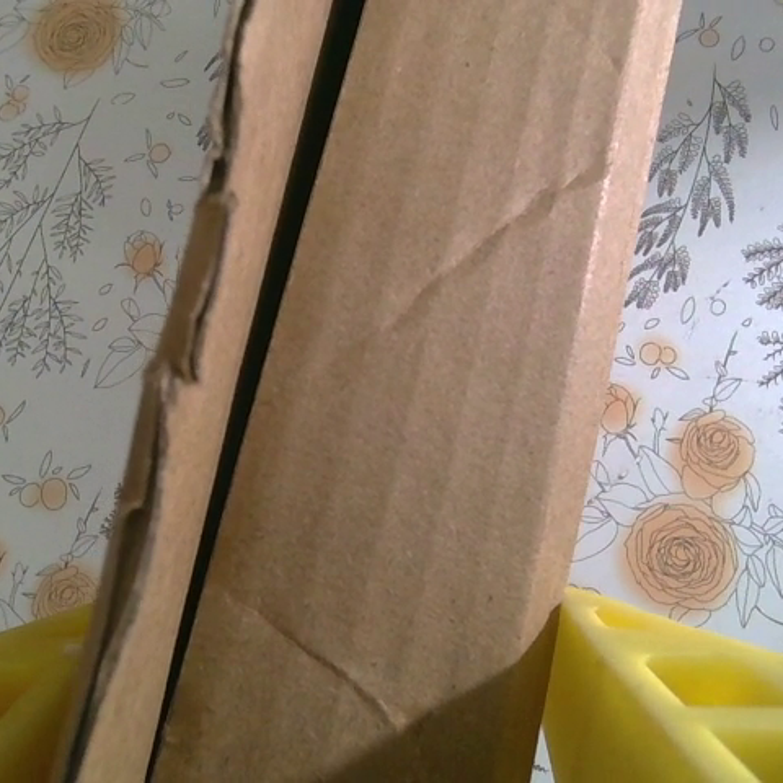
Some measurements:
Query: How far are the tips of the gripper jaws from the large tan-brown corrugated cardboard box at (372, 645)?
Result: About 1.9 centimeters.
